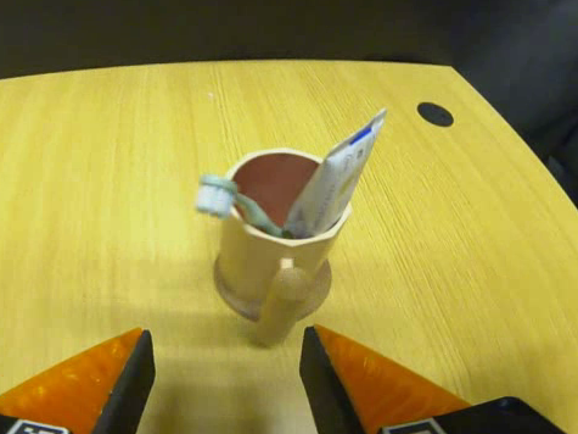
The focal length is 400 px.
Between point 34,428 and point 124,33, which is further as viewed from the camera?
point 124,33

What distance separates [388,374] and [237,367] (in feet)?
0.59

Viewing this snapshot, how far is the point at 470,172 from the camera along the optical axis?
438 mm

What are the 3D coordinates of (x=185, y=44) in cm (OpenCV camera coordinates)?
(-10.5, -20.6, 36.3)

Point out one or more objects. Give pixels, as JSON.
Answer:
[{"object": "cup", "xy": [276, 251]}, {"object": "toothbrush", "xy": [230, 201]}, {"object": "coaster", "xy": [229, 296]}]

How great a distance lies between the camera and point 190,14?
1.090ft

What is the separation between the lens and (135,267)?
309 mm

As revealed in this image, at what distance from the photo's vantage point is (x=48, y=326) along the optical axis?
265 millimetres

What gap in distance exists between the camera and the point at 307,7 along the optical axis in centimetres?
35.4

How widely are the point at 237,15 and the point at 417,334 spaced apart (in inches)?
15.41

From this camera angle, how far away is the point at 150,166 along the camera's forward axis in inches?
14.34

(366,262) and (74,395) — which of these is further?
(366,262)

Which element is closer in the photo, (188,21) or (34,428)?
(34,428)

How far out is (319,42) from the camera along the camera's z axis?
395mm

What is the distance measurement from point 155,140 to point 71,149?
93 mm

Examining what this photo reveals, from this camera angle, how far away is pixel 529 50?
456 mm

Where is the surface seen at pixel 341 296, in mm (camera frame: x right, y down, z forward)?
(47, 79, 331)

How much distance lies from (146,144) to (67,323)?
8.57 inches
